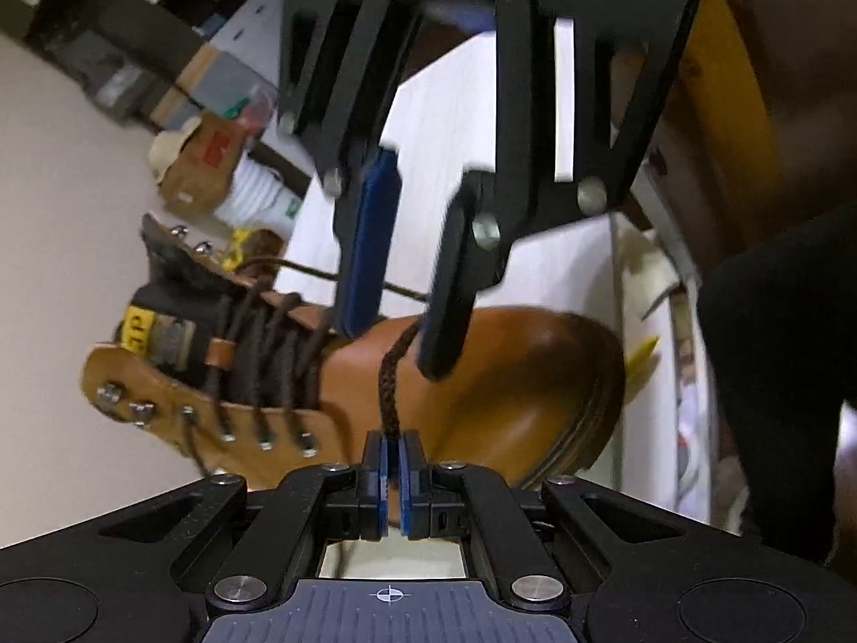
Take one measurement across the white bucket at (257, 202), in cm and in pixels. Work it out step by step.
Actual size ≈ 27.0 cm
Edge pixels: (250, 228), (276, 174)
Apparent size = √((276 - 250)² + (228 - 174)²) = 60 px
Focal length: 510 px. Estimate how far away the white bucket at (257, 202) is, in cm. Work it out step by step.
Depth = focal length × actual size / apparent size = 510 × 27.0 / 60 = 229.5 cm
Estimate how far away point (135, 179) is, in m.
2.058
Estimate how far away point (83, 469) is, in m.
1.530
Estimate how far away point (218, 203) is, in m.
2.143
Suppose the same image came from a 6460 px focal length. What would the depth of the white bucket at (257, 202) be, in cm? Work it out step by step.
Depth = focal length × actual size / apparent size = 6460 × 27.0 / 60 = 2907.0 cm
